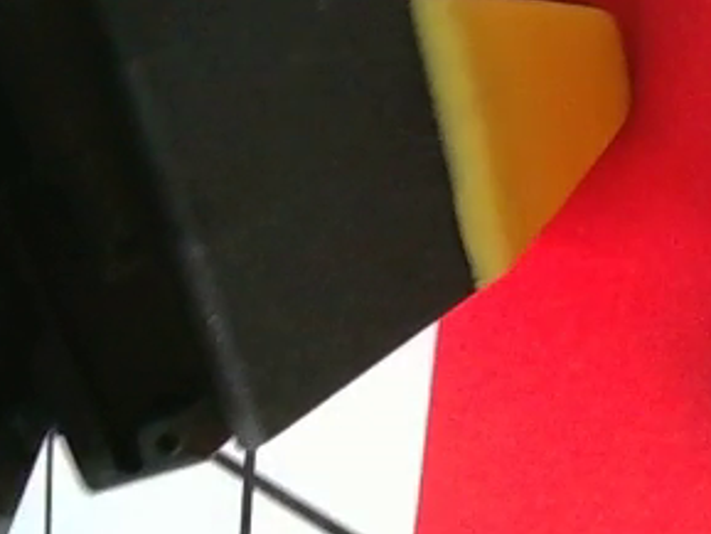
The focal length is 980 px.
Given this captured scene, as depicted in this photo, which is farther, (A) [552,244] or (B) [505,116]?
(A) [552,244]

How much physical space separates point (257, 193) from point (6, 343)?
30 millimetres

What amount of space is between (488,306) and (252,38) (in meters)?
0.072

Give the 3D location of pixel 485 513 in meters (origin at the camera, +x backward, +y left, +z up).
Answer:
(-0.160, -0.022, -0.041)

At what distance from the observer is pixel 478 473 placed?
16.0 cm

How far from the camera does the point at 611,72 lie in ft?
0.418

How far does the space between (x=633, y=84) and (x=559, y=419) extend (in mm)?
51

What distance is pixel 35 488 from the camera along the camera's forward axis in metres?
0.304

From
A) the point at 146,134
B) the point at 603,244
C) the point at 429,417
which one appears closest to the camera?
the point at 146,134

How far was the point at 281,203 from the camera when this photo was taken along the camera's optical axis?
10.3 centimetres

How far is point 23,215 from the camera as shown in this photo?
10.6 cm

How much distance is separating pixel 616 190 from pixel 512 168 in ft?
0.112

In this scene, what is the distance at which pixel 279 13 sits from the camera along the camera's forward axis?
0.323 ft

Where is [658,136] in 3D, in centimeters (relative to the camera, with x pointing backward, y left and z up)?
(-13.1, -4.2, 1.8)

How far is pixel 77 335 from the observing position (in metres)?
0.110

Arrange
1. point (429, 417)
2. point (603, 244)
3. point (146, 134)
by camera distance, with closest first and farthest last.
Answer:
1. point (146, 134)
2. point (603, 244)
3. point (429, 417)

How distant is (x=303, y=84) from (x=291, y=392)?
0.034 meters

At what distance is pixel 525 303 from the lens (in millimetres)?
151

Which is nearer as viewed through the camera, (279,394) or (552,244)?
(279,394)

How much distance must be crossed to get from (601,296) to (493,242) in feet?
0.126

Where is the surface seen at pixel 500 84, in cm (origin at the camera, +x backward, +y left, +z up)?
(-10.6, -1.6, 2.0)

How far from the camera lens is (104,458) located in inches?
4.49
